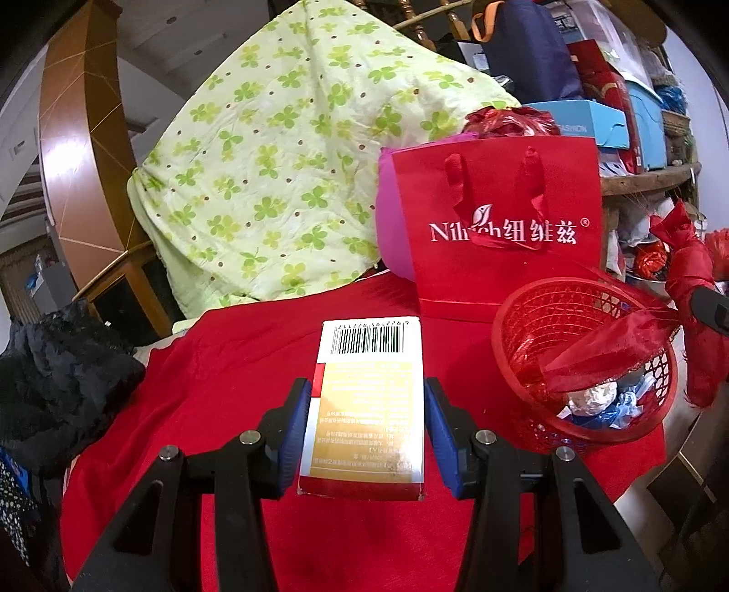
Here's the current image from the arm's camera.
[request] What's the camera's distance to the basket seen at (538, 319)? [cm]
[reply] About 33.0 centimetres
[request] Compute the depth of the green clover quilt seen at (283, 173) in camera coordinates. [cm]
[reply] About 97.3 centimetres
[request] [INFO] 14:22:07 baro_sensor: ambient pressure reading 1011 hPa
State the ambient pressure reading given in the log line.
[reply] The ambient pressure reading is 1011 hPa.
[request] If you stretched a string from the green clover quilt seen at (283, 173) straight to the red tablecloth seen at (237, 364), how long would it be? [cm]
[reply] About 75.1 centimetres
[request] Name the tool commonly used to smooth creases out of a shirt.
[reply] A clothes iron
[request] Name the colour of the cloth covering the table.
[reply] Red
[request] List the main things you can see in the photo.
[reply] There is a small box with a barcode, a basket holding crumpled waste, a large shopping bag, a tablecloth and a clover-patterned cloth.
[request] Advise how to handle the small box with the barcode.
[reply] Grip it gently by its sides and avoid squeezing hard, so the thin carton isn't crushed.
